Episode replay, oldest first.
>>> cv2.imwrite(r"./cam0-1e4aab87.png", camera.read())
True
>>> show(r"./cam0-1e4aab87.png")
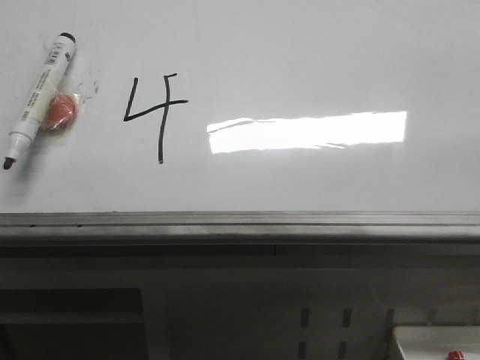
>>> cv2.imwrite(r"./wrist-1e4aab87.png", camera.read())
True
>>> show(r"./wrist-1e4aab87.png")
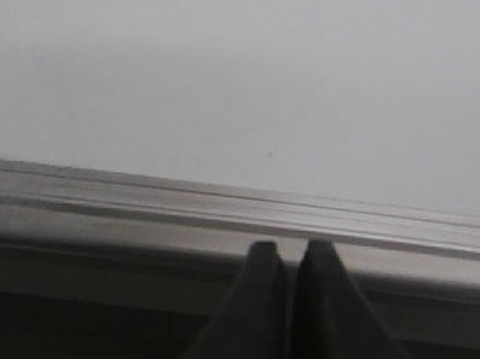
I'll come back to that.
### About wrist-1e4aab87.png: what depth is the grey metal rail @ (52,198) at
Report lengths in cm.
approx. 19.3 centimeters

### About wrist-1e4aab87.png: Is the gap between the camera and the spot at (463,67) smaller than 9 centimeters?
no

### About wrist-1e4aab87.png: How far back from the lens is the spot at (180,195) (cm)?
approx. 19.3 centimeters

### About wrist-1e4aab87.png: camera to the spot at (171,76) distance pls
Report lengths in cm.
approx. 19.6 centimeters

